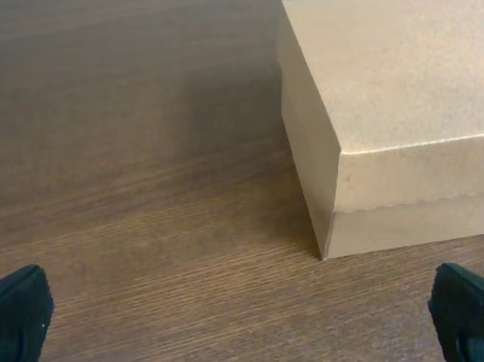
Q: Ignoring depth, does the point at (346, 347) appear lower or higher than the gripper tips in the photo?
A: lower
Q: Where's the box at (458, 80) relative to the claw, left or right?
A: right
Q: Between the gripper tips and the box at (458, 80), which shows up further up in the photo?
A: the box at (458, 80)
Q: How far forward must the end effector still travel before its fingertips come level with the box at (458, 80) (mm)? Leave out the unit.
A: 111
